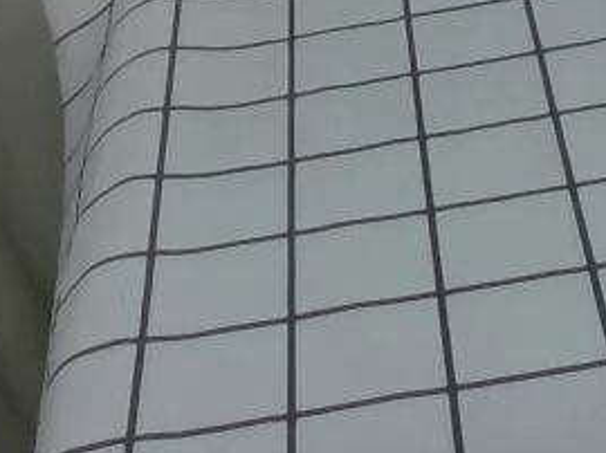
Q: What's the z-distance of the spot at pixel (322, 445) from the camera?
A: That's 40.9 cm.
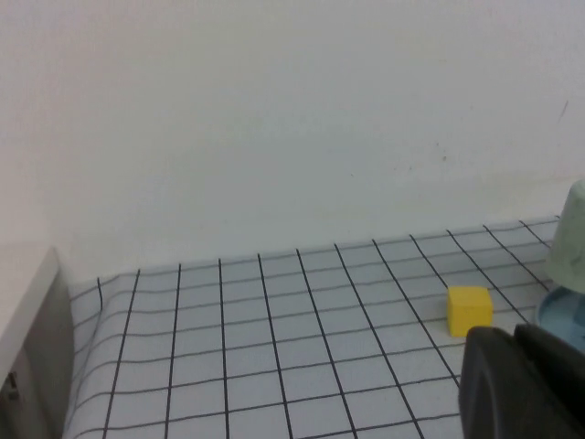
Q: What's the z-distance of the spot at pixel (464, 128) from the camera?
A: That's 69.6 cm.
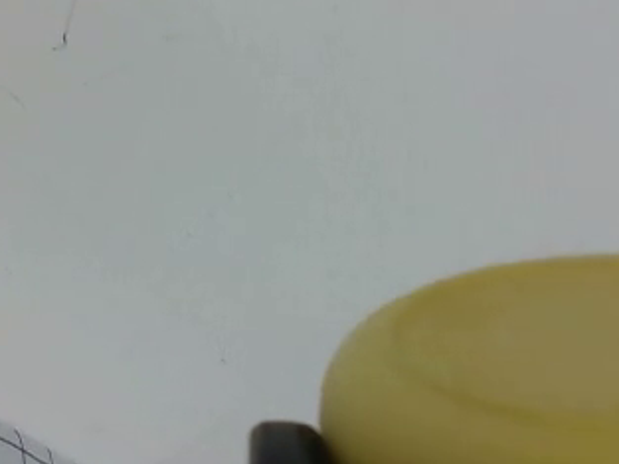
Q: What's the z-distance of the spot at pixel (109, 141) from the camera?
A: That's 75.7 cm.
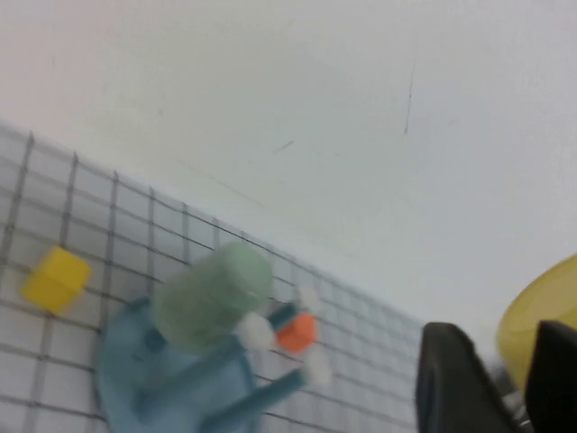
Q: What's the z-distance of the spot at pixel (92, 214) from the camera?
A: That's 59.6 cm.
